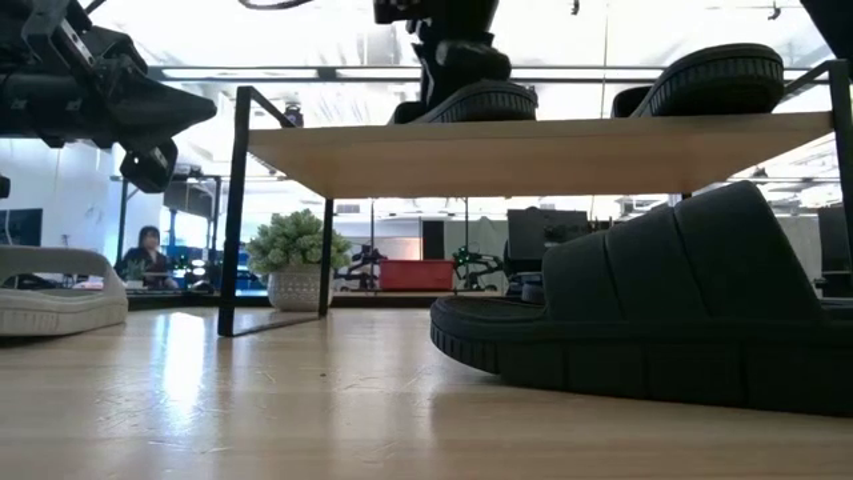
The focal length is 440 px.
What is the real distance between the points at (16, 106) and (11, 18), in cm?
8.8
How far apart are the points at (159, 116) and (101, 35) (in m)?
0.106
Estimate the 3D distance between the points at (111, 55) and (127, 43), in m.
0.022
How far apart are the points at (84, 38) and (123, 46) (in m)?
0.029
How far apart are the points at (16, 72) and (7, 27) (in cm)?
4.3
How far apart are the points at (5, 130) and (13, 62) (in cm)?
6.4
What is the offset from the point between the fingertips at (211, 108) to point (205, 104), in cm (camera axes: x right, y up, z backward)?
-0.2, 0.2, 0.5
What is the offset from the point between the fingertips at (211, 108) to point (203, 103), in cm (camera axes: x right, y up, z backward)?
-0.5, 0.3, 0.5
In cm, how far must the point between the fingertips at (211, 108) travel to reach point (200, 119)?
1.4
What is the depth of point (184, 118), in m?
0.396
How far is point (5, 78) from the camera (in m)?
0.363
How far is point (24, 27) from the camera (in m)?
0.301
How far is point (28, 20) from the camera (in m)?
0.305
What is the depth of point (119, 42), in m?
0.407
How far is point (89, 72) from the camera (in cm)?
35.4
